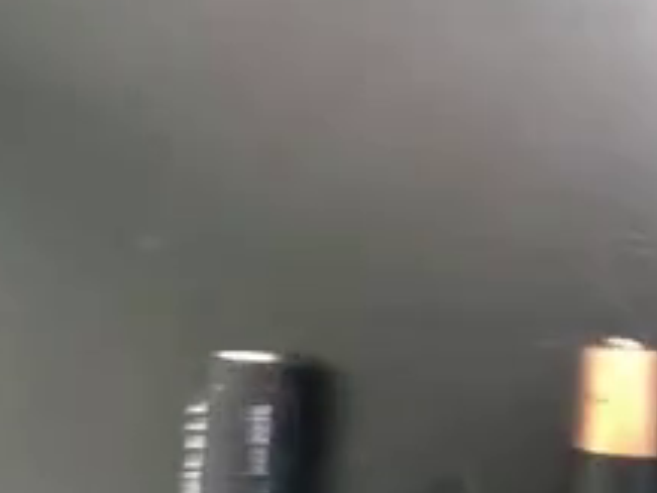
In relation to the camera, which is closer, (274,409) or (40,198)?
(274,409)

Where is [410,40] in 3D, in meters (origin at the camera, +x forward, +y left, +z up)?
(0.143, -0.012, 0.029)

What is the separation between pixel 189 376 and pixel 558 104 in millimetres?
67

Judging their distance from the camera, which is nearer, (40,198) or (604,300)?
(604,300)

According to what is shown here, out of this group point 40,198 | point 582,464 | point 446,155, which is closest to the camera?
point 582,464

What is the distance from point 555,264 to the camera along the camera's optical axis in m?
0.132

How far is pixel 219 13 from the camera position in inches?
6.07

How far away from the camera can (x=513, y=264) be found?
134 millimetres

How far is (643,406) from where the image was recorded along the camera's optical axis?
0.383ft

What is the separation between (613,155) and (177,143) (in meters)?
0.065

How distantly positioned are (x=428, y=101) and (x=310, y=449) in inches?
2.06

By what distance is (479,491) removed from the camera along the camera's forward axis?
131mm

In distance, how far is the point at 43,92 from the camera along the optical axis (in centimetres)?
16.4

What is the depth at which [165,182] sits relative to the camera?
6.07 inches

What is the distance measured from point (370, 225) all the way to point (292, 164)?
0.015 meters

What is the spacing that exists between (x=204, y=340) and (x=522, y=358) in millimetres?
48

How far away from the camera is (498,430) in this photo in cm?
13.2

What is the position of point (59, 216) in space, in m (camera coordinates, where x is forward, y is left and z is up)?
(0.160, 0.041, 0.004)

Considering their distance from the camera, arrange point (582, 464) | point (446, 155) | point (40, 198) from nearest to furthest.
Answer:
point (582, 464) → point (446, 155) → point (40, 198)

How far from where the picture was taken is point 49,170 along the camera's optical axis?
16.2cm

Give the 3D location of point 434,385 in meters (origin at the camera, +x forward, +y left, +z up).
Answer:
(0.136, -0.015, -0.019)

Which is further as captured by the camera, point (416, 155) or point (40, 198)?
point (40, 198)
